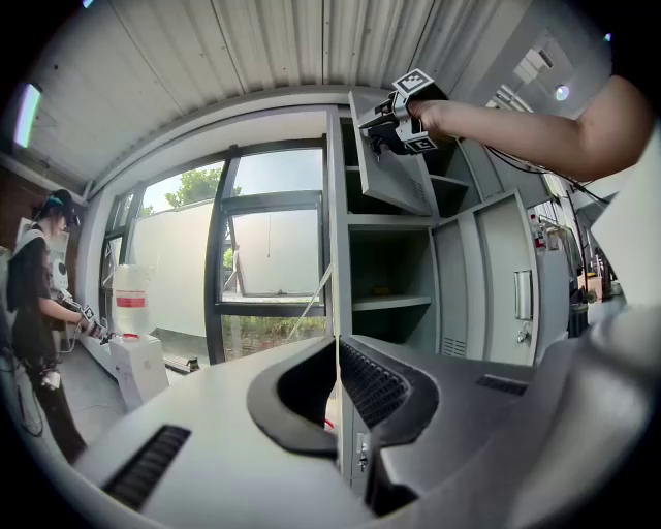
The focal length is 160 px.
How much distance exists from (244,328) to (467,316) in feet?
4.390

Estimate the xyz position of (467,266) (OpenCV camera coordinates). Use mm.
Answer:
(311, 13, 291)

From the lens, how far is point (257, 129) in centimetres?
109.5

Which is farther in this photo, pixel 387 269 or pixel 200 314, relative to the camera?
pixel 200 314

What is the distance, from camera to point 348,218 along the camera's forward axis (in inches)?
15.89

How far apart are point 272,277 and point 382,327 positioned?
93.0 cm

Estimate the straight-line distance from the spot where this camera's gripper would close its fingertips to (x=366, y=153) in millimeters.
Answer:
365

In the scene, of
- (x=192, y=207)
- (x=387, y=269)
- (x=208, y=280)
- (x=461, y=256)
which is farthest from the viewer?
(x=192, y=207)

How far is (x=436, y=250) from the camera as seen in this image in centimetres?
39.9

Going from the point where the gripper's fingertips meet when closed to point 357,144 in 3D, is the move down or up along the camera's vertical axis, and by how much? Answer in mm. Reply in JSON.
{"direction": "up", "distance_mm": 331}

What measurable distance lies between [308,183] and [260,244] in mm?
662

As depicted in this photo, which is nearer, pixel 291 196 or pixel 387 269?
pixel 387 269

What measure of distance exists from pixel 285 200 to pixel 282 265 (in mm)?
516

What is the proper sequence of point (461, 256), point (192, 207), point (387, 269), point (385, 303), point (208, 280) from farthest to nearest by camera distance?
1. point (192, 207)
2. point (208, 280)
3. point (387, 269)
4. point (385, 303)
5. point (461, 256)

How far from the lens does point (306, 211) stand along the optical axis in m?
1.232

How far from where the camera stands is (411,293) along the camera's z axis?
0.555m

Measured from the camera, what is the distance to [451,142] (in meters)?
0.503

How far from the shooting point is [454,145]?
0.508m

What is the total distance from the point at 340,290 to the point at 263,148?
1.670 meters

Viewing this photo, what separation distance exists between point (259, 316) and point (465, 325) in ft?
3.729

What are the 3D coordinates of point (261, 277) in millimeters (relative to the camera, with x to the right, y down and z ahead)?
(-594, 144, 1245)

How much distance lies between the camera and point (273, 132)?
1164 mm

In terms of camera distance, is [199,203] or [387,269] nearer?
[387,269]

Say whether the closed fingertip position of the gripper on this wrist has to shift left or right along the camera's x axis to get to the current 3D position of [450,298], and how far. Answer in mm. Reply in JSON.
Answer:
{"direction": "right", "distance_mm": 305}

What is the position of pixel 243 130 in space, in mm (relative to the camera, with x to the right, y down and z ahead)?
(-820, -1201, 1068)

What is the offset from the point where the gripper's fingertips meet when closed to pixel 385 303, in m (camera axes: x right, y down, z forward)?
(0.145, 0.069, 0.311)

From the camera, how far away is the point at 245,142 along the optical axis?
120.3 centimetres
